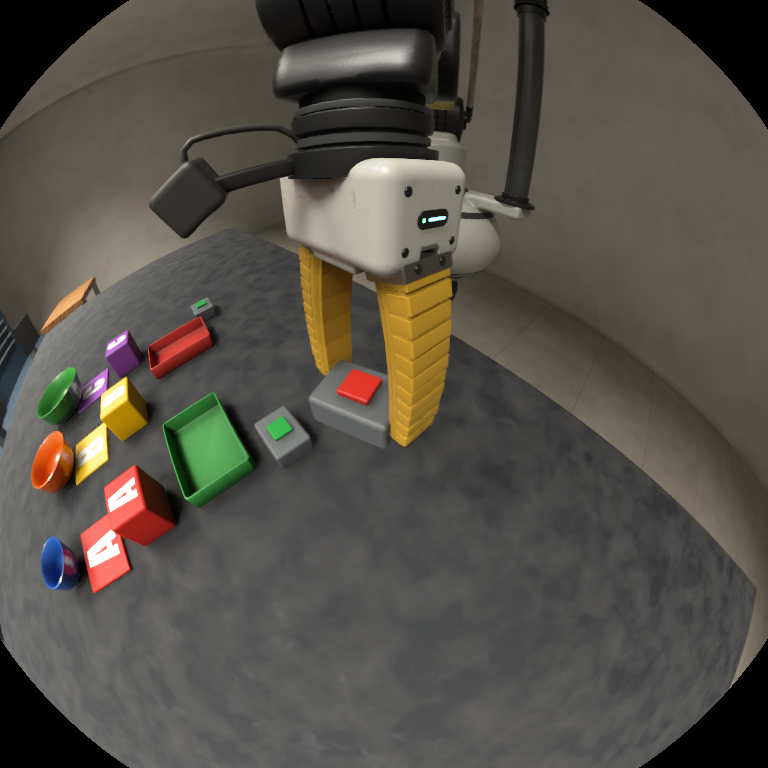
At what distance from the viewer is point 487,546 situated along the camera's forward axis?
252 millimetres

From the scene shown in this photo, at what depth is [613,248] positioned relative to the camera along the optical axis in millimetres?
1495

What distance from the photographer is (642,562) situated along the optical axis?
19.8cm

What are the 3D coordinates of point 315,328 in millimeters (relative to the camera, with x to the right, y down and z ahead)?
(-50, -41, 198)

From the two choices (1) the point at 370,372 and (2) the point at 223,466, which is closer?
(1) the point at 370,372

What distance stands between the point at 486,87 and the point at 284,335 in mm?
2881

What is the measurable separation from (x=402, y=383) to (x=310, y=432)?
0.241 meters

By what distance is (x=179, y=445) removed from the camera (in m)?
0.320

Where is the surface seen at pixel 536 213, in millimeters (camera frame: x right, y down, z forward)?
(1332, -1489, 1853)

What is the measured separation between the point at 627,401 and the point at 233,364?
220.3cm

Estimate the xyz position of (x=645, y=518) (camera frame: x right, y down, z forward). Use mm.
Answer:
(378, 195, 239)

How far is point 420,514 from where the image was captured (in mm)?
281

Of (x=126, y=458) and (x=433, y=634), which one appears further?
(x=126, y=458)

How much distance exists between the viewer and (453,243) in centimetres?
11.3

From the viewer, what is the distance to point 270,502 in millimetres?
284

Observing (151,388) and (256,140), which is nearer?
(151,388)

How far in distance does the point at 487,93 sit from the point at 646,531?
10.013 ft

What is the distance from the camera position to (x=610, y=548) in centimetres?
22.5

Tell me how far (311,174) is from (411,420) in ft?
0.449

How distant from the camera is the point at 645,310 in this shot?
1.507m

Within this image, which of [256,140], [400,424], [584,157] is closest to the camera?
[400,424]

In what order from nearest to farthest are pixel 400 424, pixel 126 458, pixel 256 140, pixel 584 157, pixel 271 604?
pixel 400 424 < pixel 271 604 < pixel 126 458 < pixel 584 157 < pixel 256 140

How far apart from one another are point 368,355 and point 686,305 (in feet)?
8.383
